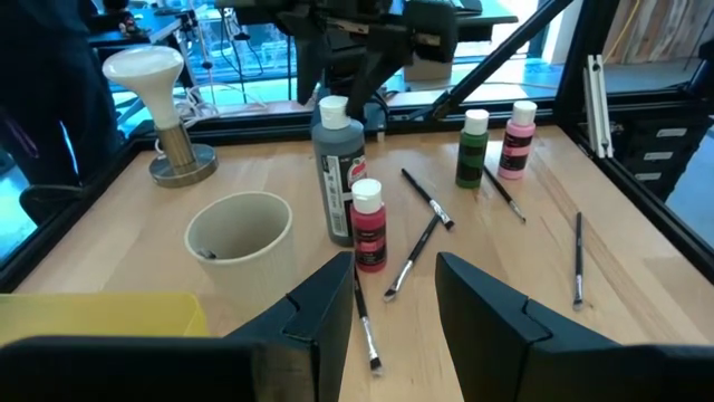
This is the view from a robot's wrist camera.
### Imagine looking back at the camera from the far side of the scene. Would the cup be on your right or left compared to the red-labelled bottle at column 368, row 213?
right

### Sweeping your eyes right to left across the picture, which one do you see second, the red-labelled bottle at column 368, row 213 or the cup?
the cup

